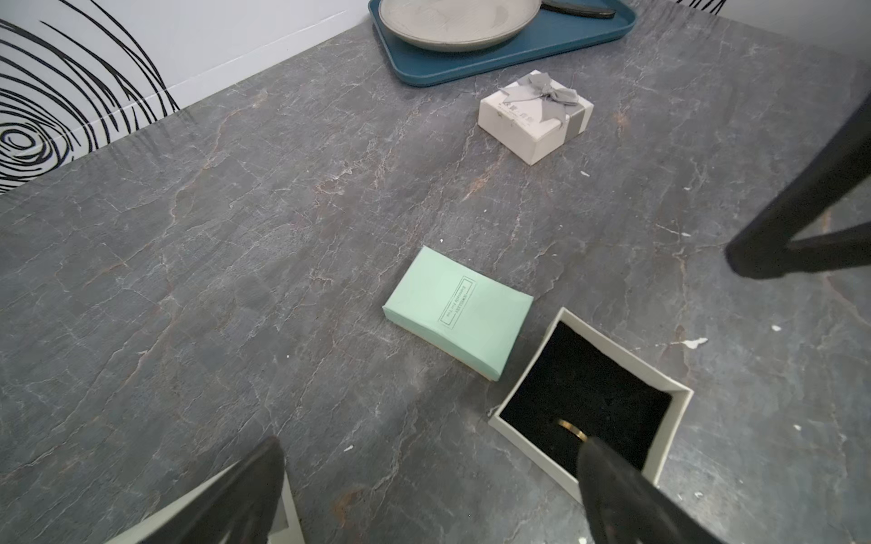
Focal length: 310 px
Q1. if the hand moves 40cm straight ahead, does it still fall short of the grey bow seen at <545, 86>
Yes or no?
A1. No

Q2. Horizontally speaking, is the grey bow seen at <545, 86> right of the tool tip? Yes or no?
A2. Yes

